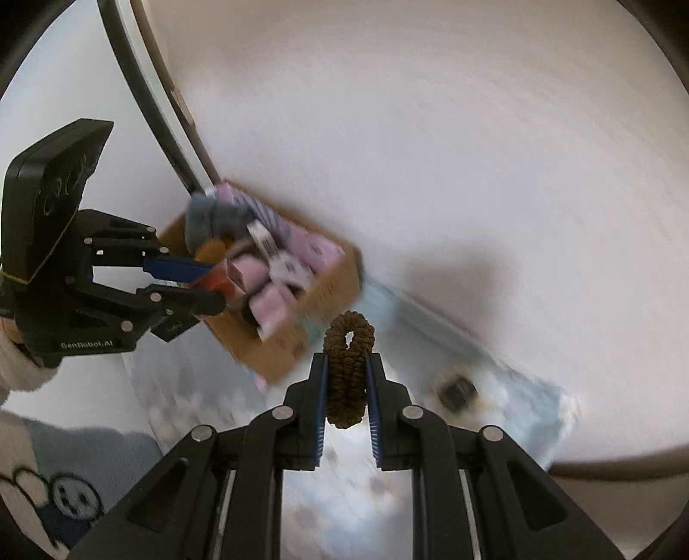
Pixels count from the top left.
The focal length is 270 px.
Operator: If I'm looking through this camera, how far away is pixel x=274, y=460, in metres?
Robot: approx. 0.061 metres
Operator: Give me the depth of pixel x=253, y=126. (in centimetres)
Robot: approx. 26.8 centimetres
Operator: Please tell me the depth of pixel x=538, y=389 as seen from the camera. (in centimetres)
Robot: approx. 21.7 centimetres
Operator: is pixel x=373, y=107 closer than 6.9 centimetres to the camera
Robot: nope
